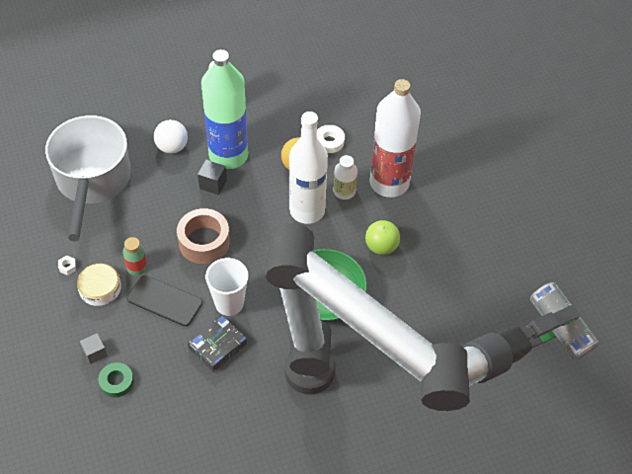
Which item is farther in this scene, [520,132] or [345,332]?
[520,132]

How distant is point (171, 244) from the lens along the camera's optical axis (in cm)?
214.7

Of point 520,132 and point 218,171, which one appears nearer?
point 218,171

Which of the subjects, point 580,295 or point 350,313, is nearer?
point 350,313

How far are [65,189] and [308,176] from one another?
1.766 ft

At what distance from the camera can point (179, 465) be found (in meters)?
1.87

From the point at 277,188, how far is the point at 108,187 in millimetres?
366

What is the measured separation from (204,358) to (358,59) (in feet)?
2.91

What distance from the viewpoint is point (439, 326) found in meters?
2.05

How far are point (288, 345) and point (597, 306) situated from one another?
638 mm

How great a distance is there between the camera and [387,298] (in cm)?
208.3

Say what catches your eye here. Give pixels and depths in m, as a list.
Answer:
- pot (88, 157): 2.268 m

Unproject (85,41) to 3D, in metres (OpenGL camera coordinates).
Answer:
(-0.561, 0.474, -2.474)

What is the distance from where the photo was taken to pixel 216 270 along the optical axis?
2013mm

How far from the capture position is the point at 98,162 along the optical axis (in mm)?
2261

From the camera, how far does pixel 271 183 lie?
2.24 metres

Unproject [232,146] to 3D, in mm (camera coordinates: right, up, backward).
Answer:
(-181, 196, -2202)

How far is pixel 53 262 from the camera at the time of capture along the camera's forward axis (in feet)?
6.94
